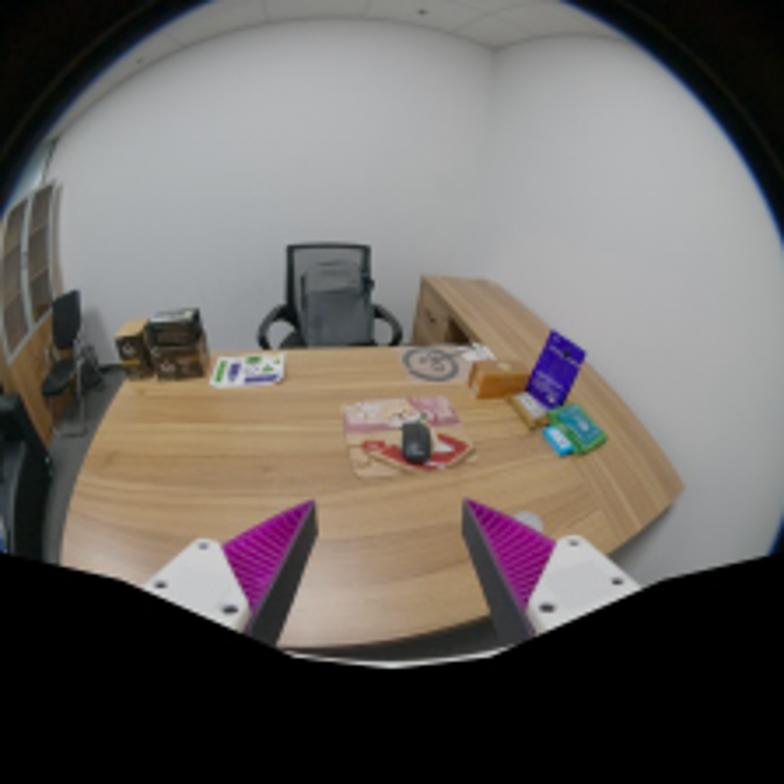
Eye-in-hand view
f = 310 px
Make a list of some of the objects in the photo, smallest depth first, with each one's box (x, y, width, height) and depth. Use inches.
black computer mouse: [402, 420, 28, 46]; 23.7 in
brown cardboard box: [150, 332, 60, 50]; 24.5 in
green packet: [550, 402, 56, 53]; 26.3 in
brown cardboard box: [469, 360, 59, 39]; 28.8 in
gray backpack: [301, 259, 73, 87]; 52.2 in
black office chair: [256, 242, 146, 108]; 52.3 in

